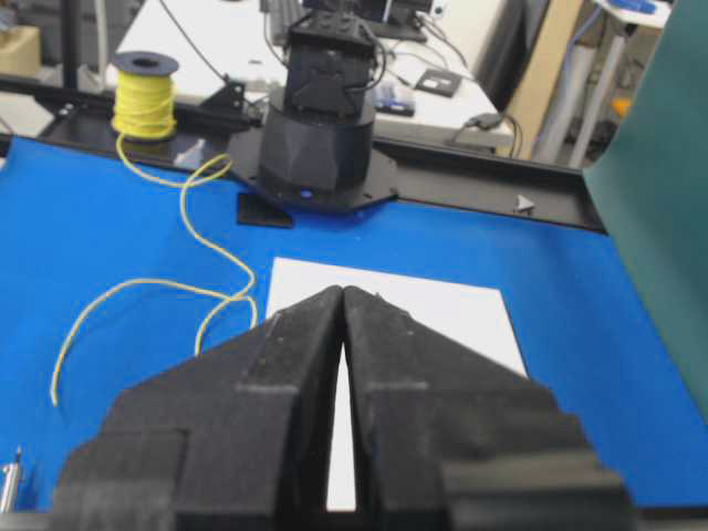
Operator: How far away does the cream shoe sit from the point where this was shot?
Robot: I don't see any cream shoe in this image.
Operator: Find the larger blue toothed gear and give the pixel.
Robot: I don't see any larger blue toothed gear in this image.
Operator: quick q: the yellow spool under 2000 millimeters from the cam? Answer yes or no.
Robot: yes
